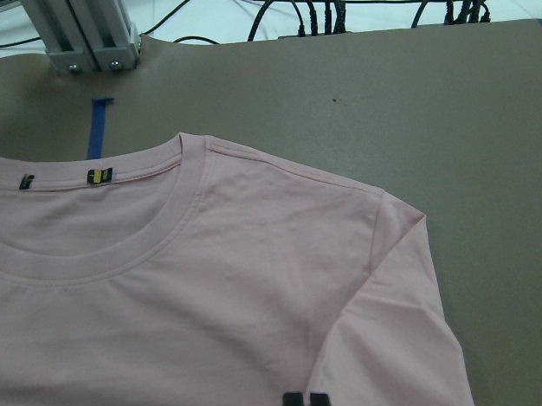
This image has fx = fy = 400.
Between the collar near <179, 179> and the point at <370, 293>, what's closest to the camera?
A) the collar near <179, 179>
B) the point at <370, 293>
B) the point at <370, 293>
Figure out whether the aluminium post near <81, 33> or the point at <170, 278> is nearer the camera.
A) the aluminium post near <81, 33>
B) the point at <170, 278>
B) the point at <170, 278>
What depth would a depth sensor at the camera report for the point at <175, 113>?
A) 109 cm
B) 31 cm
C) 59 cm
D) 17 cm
B) 31 cm
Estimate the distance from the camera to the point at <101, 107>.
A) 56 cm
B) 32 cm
B) 32 cm
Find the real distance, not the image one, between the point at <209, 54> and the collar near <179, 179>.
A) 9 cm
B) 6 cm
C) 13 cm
C) 13 cm
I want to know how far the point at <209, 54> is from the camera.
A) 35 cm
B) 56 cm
A) 35 cm
